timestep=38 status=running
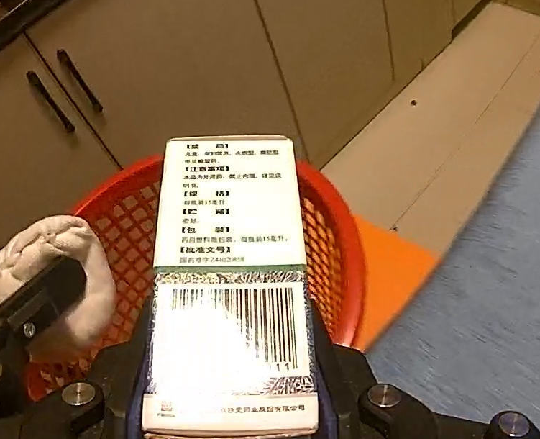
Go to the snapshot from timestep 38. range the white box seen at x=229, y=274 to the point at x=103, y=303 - 10.2 centimeters
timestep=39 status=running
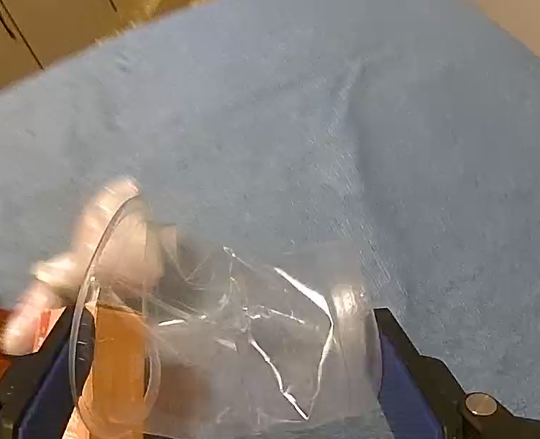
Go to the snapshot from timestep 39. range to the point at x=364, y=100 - 27.8 centimeters
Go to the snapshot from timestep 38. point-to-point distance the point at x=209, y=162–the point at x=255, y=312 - 4.1 centimeters
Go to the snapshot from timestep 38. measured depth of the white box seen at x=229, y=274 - 9.4 centimeters
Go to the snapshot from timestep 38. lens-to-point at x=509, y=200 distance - 20.0 centimeters
